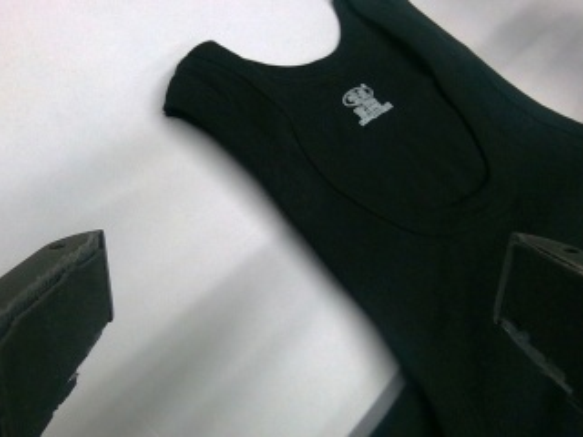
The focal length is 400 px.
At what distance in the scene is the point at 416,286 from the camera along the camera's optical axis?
0.637ft

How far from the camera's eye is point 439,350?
183mm

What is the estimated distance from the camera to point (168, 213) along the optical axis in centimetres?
17.5

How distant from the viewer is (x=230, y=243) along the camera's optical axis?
17.8 centimetres

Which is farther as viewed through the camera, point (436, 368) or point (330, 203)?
point (330, 203)

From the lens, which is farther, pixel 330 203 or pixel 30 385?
pixel 330 203

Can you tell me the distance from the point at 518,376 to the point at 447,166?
4.50 inches

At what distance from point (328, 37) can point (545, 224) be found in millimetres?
174

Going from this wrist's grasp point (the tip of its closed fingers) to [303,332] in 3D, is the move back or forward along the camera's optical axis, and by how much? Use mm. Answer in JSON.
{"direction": "forward", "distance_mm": 57}

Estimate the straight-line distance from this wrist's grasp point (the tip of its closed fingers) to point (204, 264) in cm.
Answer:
7.0

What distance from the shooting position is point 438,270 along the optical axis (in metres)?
0.20

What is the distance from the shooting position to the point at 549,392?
0.19 metres

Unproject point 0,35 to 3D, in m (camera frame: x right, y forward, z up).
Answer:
(-0.145, 0.187, 0.091)

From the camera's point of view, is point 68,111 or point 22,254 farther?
point 68,111

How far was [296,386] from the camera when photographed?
0.16 metres

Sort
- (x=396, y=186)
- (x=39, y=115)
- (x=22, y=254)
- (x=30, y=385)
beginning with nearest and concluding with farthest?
(x=30, y=385)
(x=22, y=254)
(x=39, y=115)
(x=396, y=186)

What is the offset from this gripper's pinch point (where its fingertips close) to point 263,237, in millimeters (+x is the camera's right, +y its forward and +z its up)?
(-16, 70, -1)

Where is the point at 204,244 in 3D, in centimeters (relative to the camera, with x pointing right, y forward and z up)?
(-3.9, 17.4, -1.2)

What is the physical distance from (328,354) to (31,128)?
167mm

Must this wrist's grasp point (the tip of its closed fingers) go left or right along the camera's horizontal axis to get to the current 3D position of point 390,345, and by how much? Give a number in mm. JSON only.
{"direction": "right", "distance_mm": 41}

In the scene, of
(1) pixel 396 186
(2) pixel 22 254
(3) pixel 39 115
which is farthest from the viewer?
(1) pixel 396 186

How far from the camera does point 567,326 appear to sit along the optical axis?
2.95 inches

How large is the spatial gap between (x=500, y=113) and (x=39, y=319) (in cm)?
28.9

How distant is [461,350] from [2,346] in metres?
0.18

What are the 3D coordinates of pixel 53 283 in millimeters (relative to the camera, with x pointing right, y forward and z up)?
(-42, 66, -11)

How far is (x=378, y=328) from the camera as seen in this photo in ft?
0.60

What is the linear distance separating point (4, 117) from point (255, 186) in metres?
0.12
